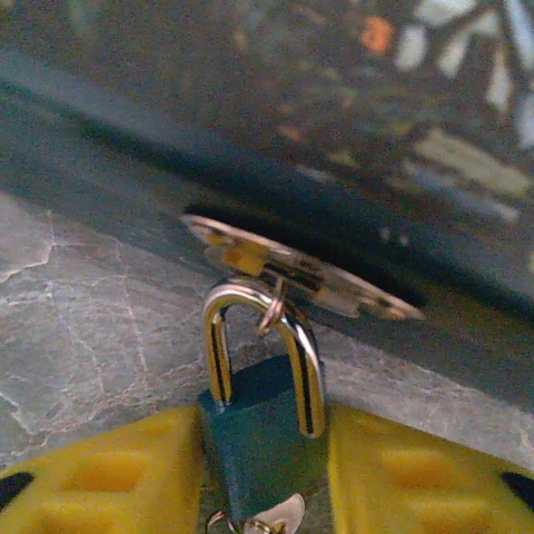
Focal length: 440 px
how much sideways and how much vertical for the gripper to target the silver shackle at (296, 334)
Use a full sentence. In the plane at right angles to the fingers, the tool must move to align with the silver shackle at (296, 334) by 0.4 centimeters to the right and 3.3 centimeters up.
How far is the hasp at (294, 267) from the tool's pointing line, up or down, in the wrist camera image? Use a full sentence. Seen from the wrist camera, the hasp at (294, 267) sits off the gripper axis vertically, at 4.6 centimeters up.
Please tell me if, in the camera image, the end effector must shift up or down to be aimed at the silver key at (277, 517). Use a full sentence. In the camera picture, the jaws need to travel toward the silver key at (277, 517) by going down.
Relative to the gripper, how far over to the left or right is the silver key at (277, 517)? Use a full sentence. The left/right displacement of the silver key at (277, 517) relative to the tool tip is 0.2 centimeters to the right.
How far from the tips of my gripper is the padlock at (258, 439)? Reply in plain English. Straight-line range from the fingertips to the padlock at (258, 439): 1.6 centimeters.
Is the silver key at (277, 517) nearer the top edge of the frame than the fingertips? No.
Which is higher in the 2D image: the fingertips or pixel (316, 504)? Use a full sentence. In the 2D image, the fingertips appear higher than pixel (316, 504).
